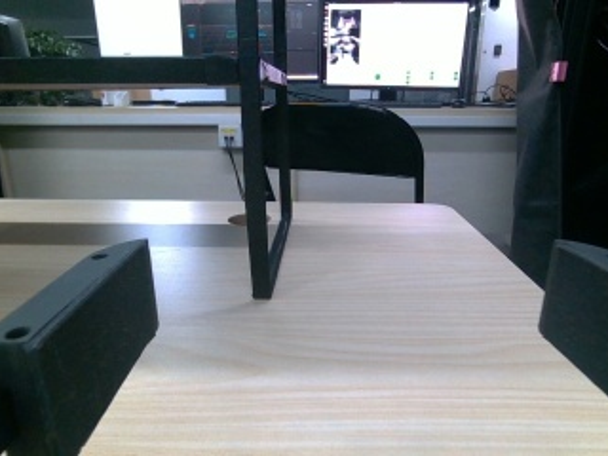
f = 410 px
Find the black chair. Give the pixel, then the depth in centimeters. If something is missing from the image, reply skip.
(354, 143), 97cm
